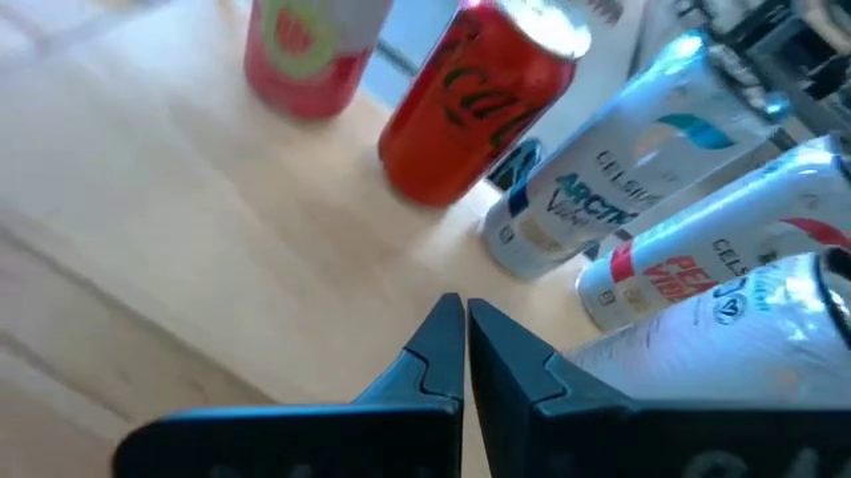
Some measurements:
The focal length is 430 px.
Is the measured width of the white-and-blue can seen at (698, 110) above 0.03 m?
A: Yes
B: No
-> A
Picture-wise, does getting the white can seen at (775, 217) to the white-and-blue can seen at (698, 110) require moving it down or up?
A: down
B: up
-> B
